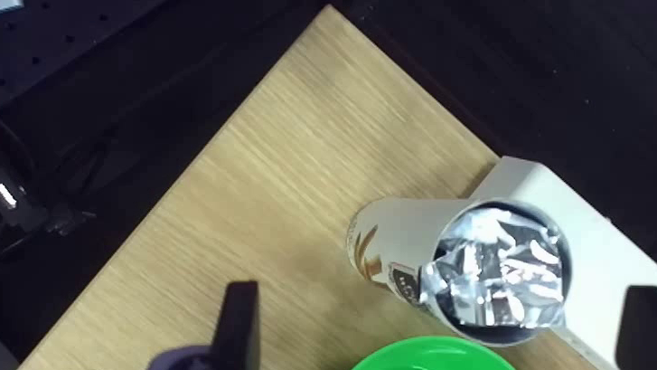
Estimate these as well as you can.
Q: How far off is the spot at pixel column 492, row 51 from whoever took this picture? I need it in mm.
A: ~1521 mm
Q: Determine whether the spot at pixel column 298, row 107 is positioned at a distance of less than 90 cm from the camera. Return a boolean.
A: true
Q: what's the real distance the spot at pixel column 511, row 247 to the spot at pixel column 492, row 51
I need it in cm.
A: ~129.0 cm
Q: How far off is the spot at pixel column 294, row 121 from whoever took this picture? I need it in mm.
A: ~488 mm
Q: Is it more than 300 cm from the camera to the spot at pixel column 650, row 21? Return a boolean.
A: false
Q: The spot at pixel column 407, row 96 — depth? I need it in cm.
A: ~50.6 cm
